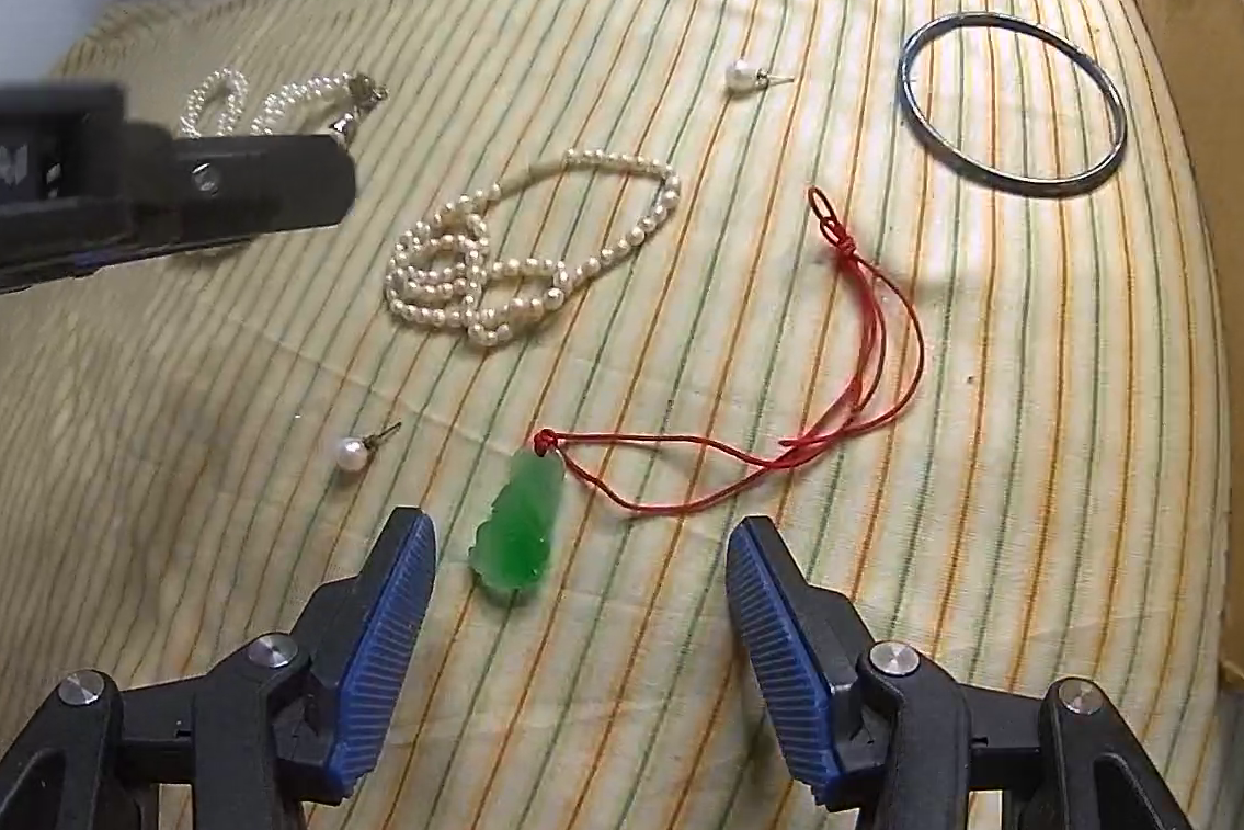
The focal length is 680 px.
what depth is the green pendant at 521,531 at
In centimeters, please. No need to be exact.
14 cm

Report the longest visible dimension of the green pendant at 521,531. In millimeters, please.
32 mm

